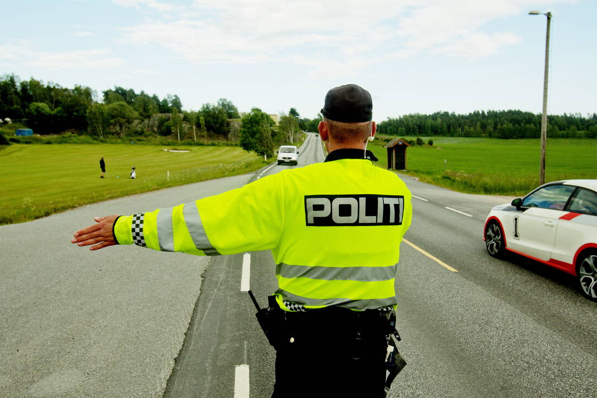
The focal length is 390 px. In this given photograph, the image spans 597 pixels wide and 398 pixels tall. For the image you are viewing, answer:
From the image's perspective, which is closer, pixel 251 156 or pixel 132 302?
pixel 132 302

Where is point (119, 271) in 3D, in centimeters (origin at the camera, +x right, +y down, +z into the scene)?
(-306, 125, 679)

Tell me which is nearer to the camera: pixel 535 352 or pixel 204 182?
pixel 535 352

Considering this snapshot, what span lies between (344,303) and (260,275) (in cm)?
502

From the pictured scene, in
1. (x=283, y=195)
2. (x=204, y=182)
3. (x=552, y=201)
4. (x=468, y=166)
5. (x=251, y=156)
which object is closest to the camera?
(x=283, y=195)

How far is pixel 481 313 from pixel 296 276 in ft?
13.8

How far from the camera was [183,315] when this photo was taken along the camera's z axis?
4.90 meters

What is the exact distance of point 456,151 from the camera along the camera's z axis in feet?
254

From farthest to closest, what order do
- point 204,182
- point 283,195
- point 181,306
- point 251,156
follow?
point 251,156 > point 204,182 > point 181,306 > point 283,195

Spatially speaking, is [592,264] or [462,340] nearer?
[462,340]

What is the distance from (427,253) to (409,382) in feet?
16.4

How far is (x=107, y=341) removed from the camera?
4.19 m

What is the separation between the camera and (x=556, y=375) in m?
3.57

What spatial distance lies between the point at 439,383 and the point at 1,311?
532 cm

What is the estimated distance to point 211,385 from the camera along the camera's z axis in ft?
11.1

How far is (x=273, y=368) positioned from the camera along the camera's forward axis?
12.0 feet

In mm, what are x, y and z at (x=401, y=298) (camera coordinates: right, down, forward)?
(1483, 1427, 5544)

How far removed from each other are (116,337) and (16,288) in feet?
9.24

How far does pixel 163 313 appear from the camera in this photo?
16.3 ft

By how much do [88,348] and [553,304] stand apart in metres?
5.87

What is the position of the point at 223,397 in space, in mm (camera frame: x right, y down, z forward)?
(-609, 1627, 3210)

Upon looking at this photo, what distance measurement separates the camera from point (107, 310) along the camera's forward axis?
5.05 m

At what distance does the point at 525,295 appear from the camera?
18.6 feet
